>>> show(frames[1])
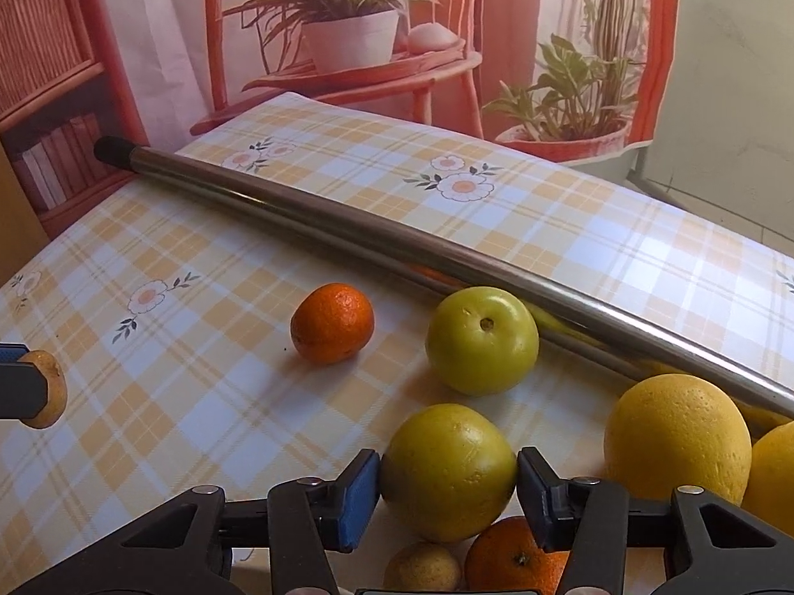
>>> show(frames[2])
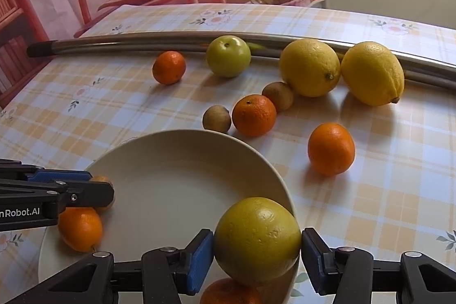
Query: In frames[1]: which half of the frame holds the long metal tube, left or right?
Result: right
